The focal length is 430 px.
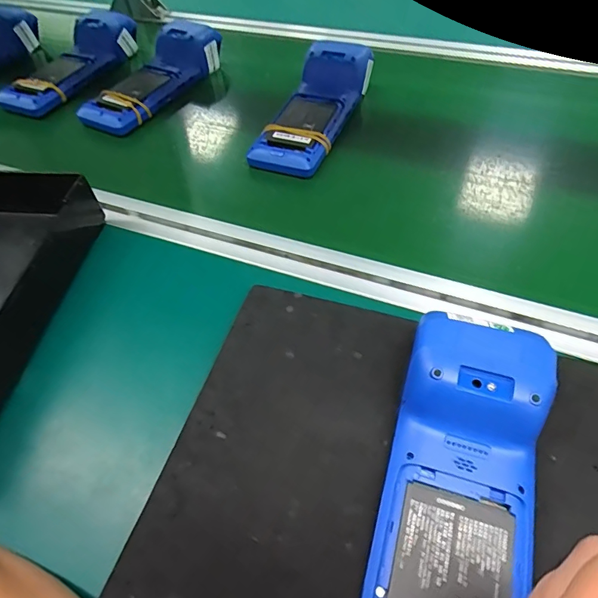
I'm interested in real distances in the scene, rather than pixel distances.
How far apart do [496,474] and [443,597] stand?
2.75 inches

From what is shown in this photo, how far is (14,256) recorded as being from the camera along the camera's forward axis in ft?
1.363

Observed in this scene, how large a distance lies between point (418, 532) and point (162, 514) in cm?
15.1

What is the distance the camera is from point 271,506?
25.9cm

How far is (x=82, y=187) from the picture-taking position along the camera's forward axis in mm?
396

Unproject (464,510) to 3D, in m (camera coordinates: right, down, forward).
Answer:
(0.090, 0.115, 0.236)

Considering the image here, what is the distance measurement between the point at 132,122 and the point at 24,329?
1.036 ft

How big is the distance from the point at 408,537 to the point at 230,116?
52.1 centimetres

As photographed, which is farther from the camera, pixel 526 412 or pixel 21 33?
pixel 21 33

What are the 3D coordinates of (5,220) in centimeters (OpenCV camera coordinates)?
(-29.2, -7.8, 43.0)

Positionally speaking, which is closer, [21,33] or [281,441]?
[281,441]

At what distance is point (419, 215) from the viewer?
2.643 ft

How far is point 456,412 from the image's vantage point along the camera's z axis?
0.824ft

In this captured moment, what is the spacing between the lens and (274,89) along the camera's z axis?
29.37 inches

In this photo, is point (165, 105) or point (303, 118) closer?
point (303, 118)

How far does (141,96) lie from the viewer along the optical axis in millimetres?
571

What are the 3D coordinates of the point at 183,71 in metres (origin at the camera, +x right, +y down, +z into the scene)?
(-0.159, -0.314, 0.596)

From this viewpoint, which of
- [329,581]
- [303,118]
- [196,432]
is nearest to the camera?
[329,581]

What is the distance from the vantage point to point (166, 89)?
22.66 inches

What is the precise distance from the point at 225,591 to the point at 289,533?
4.5 centimetres

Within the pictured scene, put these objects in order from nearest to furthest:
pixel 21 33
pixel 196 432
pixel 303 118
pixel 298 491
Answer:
pixel 298 491, pixel 196 432, pixel 303 118, pixel 21 33

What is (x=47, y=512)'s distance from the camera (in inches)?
11.02

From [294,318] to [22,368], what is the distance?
0.712 feet
